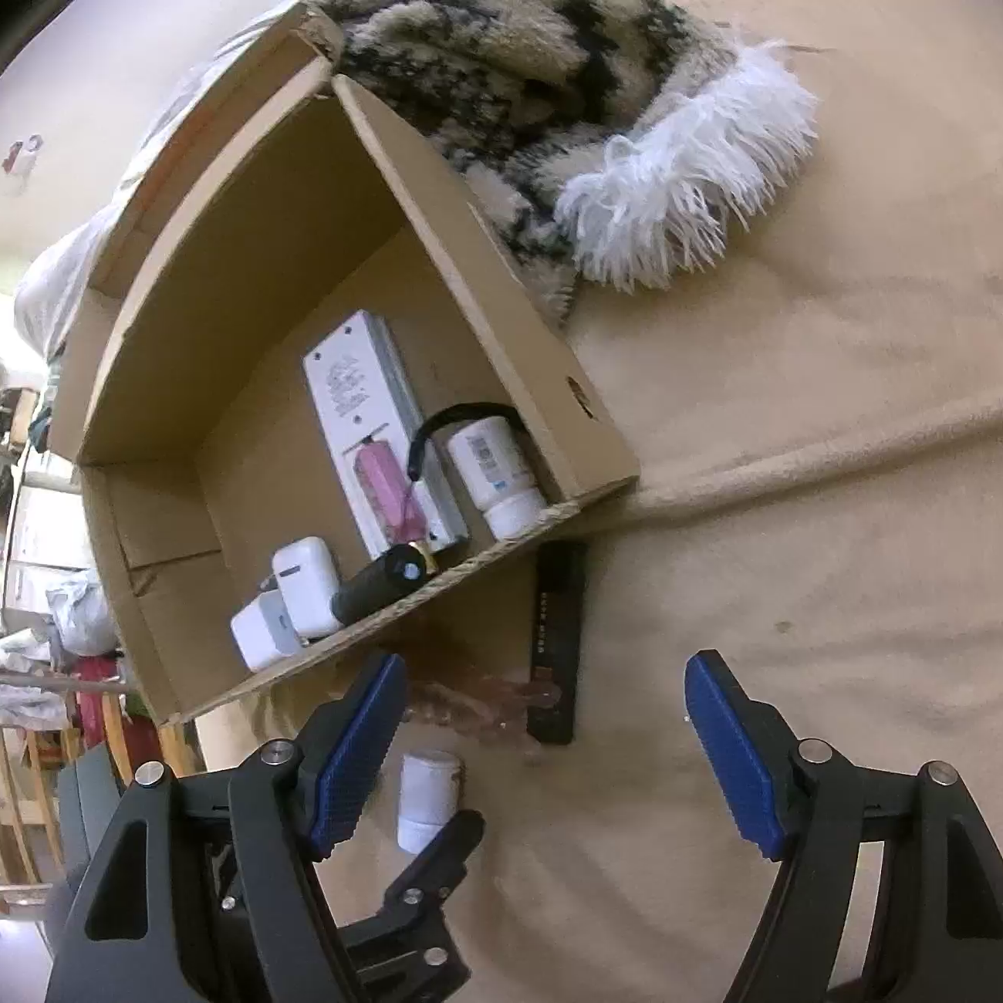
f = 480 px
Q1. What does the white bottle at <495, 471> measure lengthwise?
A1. Best guess, 4.6 centimetres.

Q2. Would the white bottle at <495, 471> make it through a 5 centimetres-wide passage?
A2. Yes.

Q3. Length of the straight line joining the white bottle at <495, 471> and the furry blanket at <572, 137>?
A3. 17.4 centimetres or so.

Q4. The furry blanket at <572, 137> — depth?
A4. 17.3 centimetres or so.

